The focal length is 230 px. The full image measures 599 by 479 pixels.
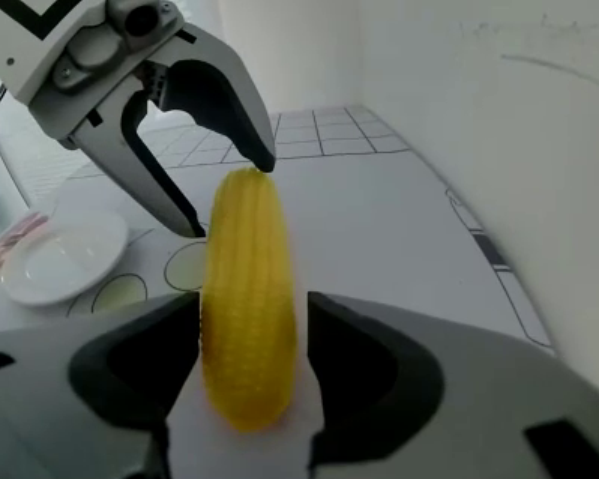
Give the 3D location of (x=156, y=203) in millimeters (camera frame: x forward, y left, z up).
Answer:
(101, 74, 16)

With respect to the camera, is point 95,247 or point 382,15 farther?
point 382,15

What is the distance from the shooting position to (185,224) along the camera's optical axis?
11.3 centimetres

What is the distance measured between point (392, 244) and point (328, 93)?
36.7cm

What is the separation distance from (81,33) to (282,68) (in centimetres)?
39.2

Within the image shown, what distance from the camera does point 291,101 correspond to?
1.315ft

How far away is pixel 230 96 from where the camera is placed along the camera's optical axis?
0.361 feet

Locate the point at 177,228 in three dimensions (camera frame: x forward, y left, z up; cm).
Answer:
(11.3, 6.6, 0.4)

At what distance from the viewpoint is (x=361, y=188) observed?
215mm

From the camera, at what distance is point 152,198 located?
0.326 ft

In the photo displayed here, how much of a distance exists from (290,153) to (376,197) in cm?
12.9

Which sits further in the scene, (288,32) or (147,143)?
(147,143)

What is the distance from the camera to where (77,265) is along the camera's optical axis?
0.472 ft

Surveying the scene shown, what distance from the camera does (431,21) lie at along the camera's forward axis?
0.155 meters

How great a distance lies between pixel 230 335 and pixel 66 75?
14.3cm

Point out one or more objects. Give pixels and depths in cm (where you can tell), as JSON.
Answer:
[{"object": "cob", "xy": [252, 287]}, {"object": "white plate", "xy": [63, 254], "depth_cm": 14.9}]

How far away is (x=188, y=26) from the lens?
8.0 centimetres

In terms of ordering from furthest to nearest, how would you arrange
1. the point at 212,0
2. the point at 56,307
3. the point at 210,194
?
the point at 212,0, the point at 210,194, the point at 56,307
